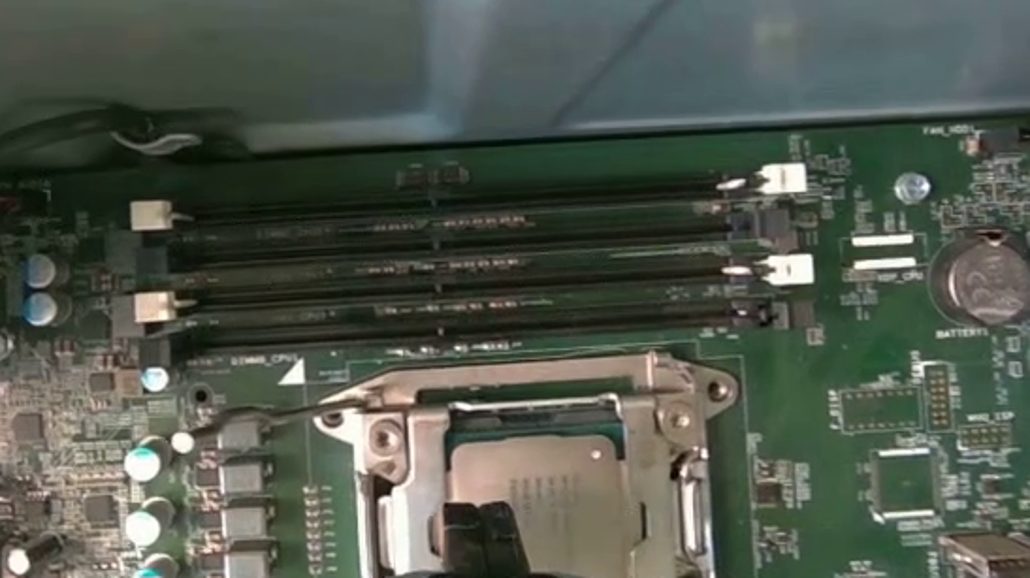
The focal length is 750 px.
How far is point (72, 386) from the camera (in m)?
0.181
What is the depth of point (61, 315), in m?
0.178
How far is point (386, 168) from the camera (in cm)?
18.2
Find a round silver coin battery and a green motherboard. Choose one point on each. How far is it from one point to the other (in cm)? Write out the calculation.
Round silver coin battery: pixel (980, 275), depth: about 17.7 cm
Green motherboard: pixel (882, 420), depth: about 18.2 cm
Gap in the image plane: about 4.2 cm
Depth gap = 18.2 - 17.7 = 0.5 cm
Straight-line distance = sqrt(gap in the image plane^2 + depth gap^2) = sqrt(4.2^2 + 0.5^2) = 4.2 cm
